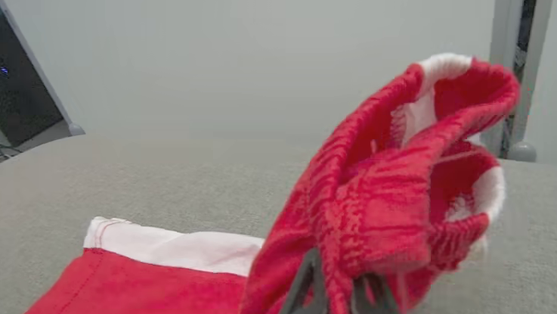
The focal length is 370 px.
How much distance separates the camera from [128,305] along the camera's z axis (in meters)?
0.217

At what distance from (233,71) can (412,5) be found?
33.2cm

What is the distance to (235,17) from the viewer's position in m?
0.677

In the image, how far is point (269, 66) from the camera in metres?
0.690

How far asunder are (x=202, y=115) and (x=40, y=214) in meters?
0.481

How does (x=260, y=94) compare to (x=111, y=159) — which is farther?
(x=260, y=94)

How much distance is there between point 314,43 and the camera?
24.80 inches

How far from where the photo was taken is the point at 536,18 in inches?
18.75

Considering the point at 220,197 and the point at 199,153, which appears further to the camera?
the point at 199,153

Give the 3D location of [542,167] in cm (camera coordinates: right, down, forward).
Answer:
(21.9, 0.6, 28.6)

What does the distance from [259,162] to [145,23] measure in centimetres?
51.3

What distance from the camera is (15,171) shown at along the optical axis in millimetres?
496

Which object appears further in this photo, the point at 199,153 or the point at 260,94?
the point at 260,94

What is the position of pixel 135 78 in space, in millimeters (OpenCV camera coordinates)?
(-291, -157, 859)

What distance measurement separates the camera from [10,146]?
1.597m

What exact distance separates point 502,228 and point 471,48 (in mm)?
381

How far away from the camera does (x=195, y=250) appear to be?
0.240m

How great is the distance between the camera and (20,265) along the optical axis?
0.298 metres

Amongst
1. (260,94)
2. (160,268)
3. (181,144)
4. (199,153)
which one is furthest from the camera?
(260,94)

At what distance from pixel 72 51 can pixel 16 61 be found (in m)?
0.943

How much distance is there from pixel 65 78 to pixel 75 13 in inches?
7.37

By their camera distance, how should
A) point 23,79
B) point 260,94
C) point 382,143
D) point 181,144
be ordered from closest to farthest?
point 382,143
point 181,144
point 260,94
point 23,79

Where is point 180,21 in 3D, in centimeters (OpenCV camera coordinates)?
(-16.8, -23.2, 73.3)
